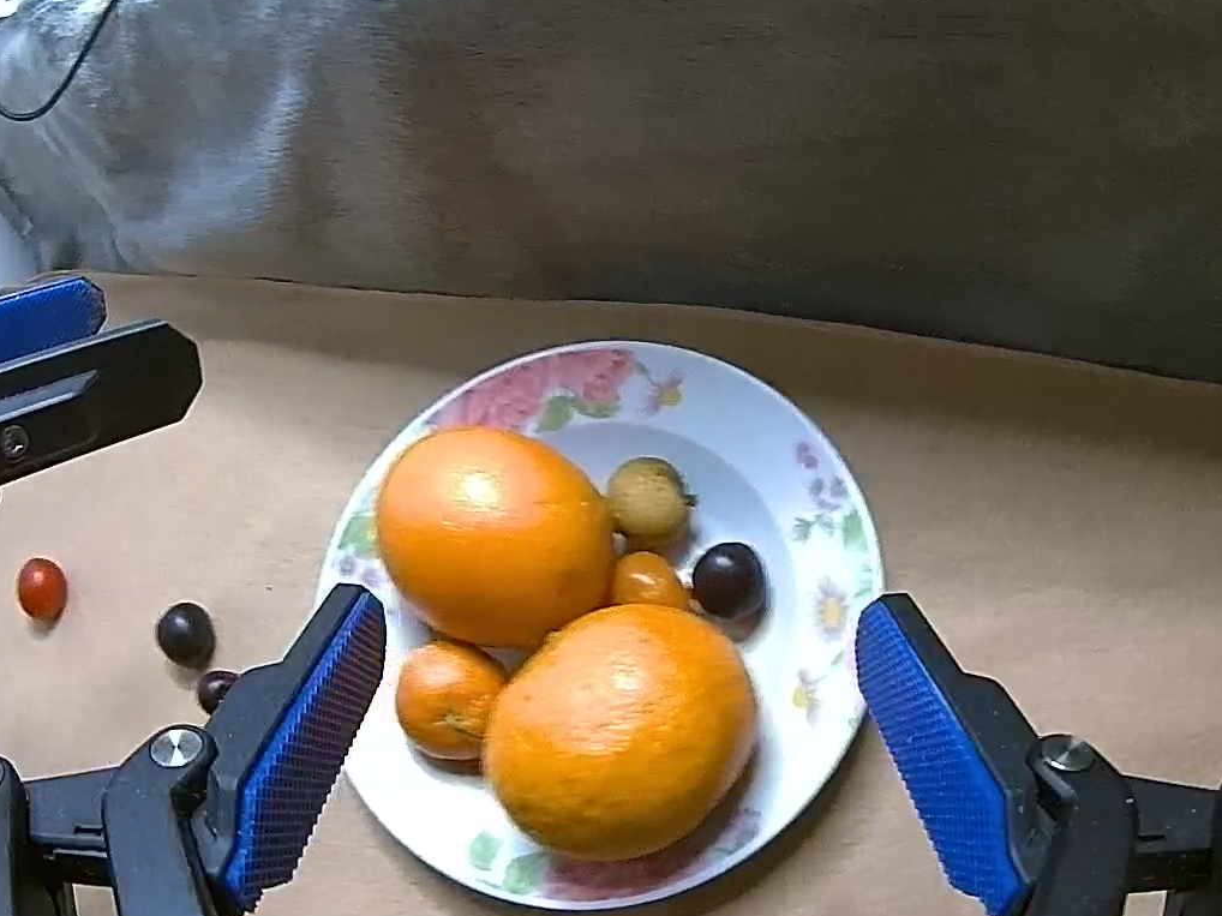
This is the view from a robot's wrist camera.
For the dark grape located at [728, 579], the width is 2.2 centimetres.
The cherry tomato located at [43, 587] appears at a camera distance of 29.2 centimetres.
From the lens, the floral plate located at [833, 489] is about 20.9 centimetres away.
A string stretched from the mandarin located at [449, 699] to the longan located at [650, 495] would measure 8.6 centimetres.
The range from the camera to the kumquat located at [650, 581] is 21.4 centimetres.
